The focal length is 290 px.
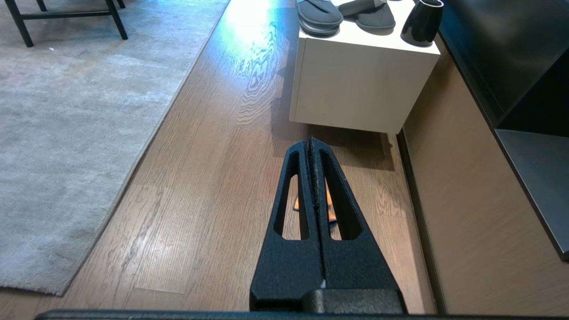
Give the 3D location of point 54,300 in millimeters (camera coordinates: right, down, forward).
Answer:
(-538, 335, 660)

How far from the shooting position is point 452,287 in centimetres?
66.9

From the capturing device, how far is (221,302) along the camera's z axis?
68.6 centimetres

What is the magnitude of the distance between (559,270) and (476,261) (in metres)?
0.187

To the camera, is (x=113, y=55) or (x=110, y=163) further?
(x=113, y=55)

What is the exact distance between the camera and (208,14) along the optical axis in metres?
1.676

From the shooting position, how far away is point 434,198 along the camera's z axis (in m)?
0.799

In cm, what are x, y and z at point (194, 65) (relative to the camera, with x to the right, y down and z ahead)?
(-42.0, -43.1, 132.4)

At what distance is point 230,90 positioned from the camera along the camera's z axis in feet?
4.038

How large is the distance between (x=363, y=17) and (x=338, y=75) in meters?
0.179

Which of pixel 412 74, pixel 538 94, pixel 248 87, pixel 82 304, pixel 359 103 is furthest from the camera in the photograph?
pixel 248 87

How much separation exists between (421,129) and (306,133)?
1.354 ft

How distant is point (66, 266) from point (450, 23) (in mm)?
1240

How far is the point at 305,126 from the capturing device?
3.711 ft

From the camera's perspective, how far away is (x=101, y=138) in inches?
38.78

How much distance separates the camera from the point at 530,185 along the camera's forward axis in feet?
1.631

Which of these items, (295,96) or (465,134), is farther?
(295,96)

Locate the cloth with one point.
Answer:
[330,208]
